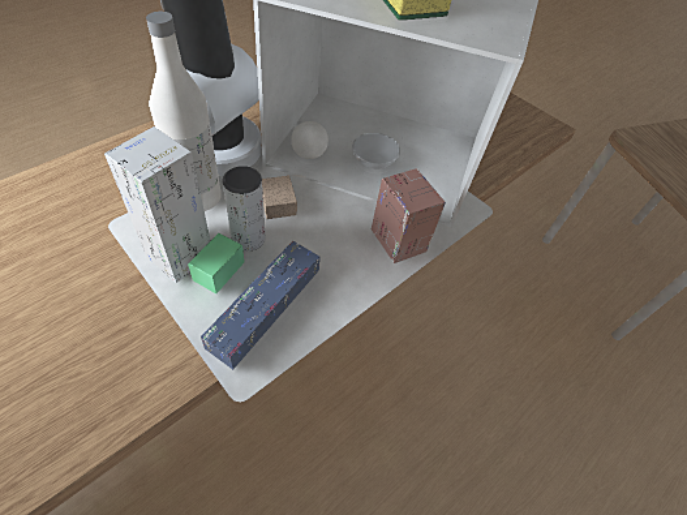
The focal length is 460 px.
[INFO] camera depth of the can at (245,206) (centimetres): 61.8
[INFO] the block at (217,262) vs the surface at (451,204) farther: surface at (451,204)
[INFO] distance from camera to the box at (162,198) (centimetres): 53.5
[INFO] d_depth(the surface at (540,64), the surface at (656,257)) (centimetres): 73.1
